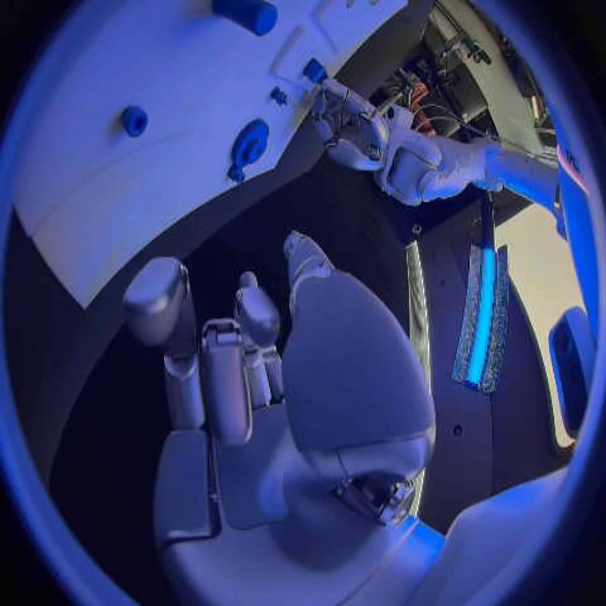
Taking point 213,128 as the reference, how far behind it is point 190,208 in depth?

6.6 centimeters

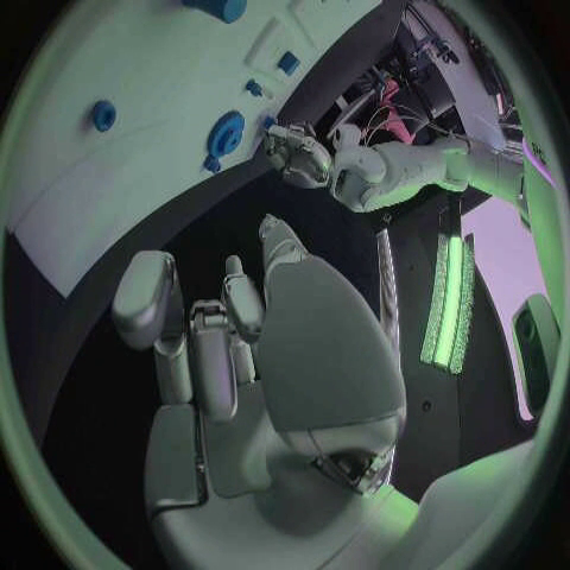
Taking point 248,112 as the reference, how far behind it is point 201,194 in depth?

9.4 centimeters

